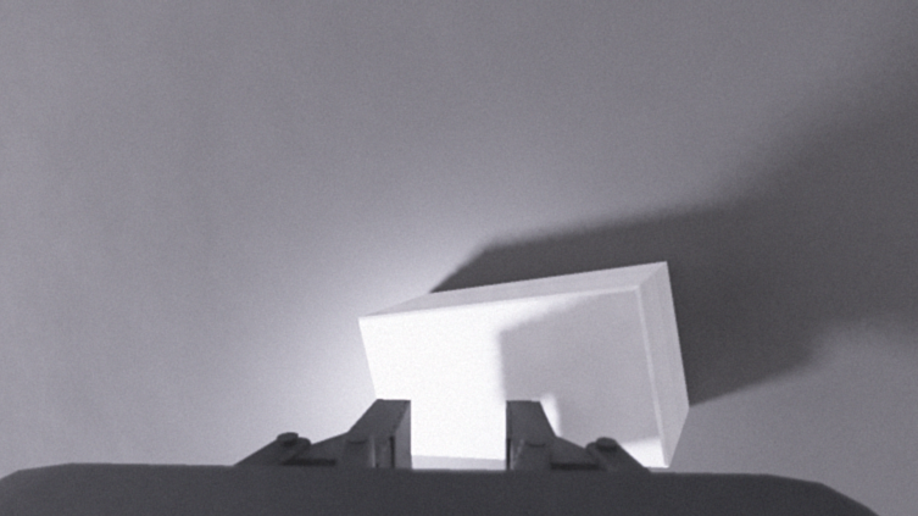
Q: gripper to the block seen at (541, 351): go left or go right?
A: right
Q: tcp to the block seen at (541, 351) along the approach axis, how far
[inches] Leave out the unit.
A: 0.3
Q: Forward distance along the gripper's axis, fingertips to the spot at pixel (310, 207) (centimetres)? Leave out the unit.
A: 10.0
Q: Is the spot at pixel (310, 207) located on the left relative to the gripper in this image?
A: Yes
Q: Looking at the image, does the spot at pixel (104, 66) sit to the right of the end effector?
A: No
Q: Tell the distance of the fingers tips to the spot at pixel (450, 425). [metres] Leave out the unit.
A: 0.024
